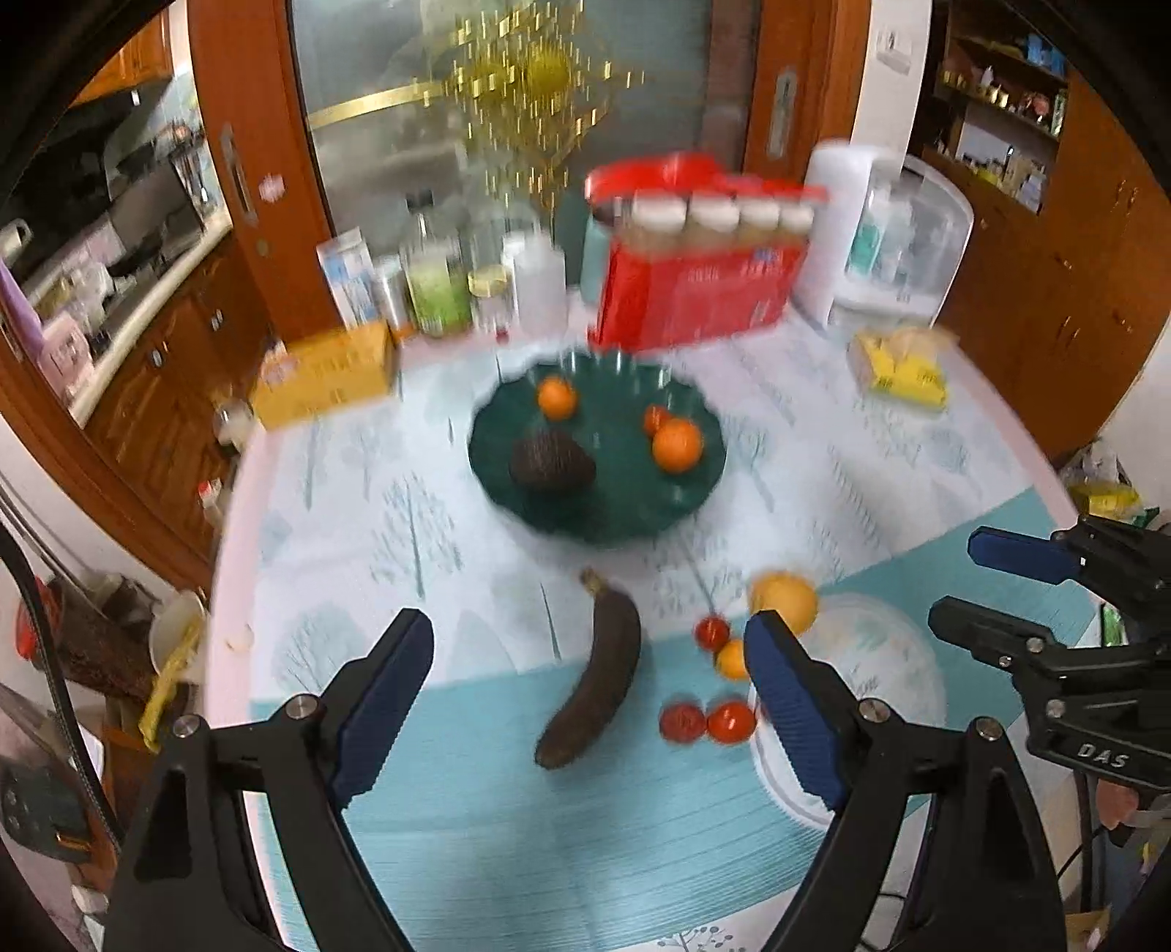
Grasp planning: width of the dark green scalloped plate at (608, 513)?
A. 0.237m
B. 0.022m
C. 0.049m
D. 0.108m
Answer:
A
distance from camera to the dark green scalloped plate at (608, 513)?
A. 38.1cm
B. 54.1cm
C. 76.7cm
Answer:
A
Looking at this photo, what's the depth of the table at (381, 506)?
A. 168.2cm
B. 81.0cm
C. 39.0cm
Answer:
C
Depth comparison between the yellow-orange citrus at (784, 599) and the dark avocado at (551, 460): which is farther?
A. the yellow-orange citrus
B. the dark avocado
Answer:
B
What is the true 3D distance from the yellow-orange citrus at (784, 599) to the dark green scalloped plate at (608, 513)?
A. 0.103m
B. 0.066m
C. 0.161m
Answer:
C
